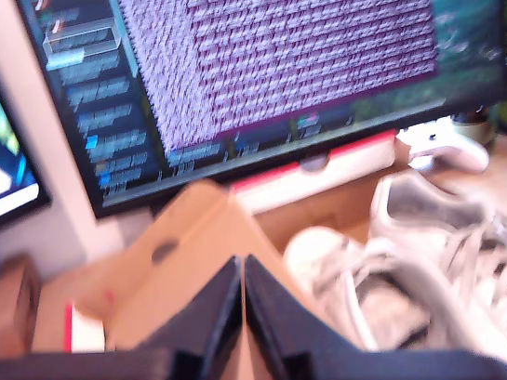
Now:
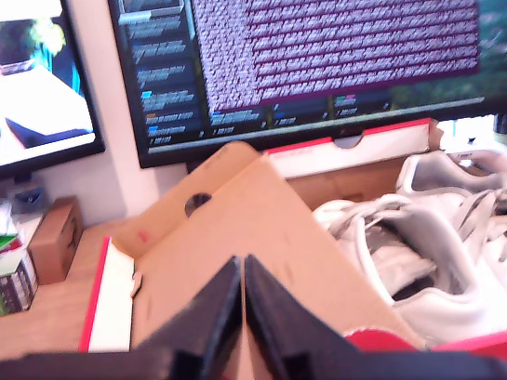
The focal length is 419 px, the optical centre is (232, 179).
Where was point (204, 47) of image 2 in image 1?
[150, 84]
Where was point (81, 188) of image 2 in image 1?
[32, 241]
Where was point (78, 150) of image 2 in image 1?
[21, 209]
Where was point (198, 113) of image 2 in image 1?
[153, 156]
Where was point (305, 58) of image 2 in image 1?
[261, 82]
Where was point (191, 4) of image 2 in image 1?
[129, 37]
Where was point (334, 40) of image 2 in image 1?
[290, 59]
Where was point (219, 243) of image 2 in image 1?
hidden
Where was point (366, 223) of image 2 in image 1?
[354, 279]
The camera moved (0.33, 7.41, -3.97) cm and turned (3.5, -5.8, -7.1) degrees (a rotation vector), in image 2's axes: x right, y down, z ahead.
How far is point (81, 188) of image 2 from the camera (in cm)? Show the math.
Same point in image 1: (32, 241)
Lens distortion: small
Without the rotation = (32, 241) rotated by (-3.5, 5.8, 7.1) degrees = (73, 242)
Shift in y = 242 - 188 = 54 px
Pixels from centre = 242 - 179 = 63 px
Depth = (focal length * move down - pixels from centre * move ahead) / shift = (419 * 7.41 - 63 * (-3.97)) / 54 = (3104.79 - (-250.11)) / 54 = 3354.9 / 54 = 62.1 cm
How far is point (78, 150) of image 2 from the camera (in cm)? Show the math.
Same point in image 1: (21, 209)
Lens distortion: small
Without the rotation = (21, 209) rotated by (-3.5, 5.8, 7.1) degrees = (67, 210)
Shift in y = 210 - 150 = 60 px
Pixels from centre = 210 - 179 = 31 px
Depth = (focal length * move down - pixels from centre * move ahead) / shift = (419 * 7.41 - 31 * (-3.97)) / 60 = (3104.79 - (-123.07)) / 60 = 3227.86 / 60 = 53.8 cm
